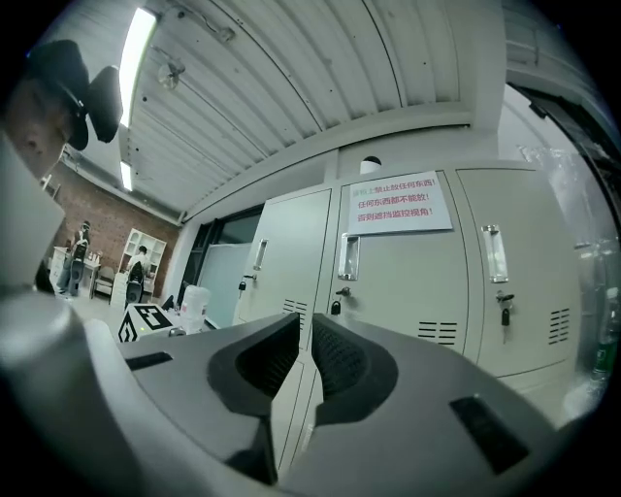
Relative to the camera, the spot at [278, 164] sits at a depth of 1.4 m.
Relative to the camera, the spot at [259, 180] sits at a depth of 1.7 m.
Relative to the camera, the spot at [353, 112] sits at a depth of 0.9 m.
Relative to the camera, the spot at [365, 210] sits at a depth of 0.3 m.
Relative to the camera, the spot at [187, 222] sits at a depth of 3.2 m.
